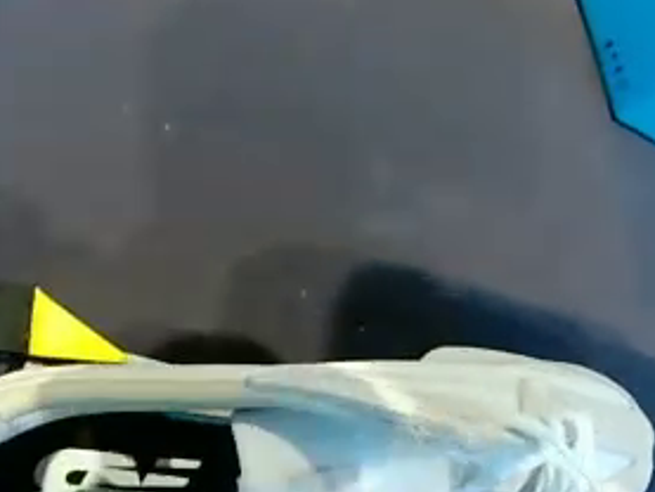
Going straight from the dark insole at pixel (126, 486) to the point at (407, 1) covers thirty centimetres.
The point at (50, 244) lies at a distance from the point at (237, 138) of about nine centimetres.
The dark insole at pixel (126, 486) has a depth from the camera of thirteen centimetres.
